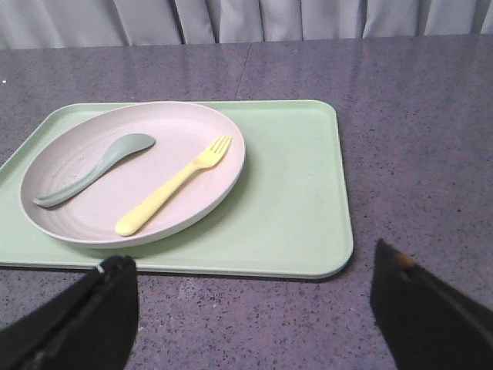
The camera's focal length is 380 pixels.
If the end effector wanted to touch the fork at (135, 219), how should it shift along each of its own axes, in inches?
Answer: left 4.1, then down 3.5, then forward 8.5
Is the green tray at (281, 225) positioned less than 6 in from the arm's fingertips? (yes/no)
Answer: no
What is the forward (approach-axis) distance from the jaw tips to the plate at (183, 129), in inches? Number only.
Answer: 14.0
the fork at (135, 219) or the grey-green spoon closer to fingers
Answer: fork
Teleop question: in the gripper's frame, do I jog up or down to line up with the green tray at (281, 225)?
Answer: down
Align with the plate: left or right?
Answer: left
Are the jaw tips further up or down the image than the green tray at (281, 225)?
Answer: down
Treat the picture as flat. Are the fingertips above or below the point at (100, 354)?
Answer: above
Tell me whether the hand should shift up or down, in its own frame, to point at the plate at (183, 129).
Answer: down
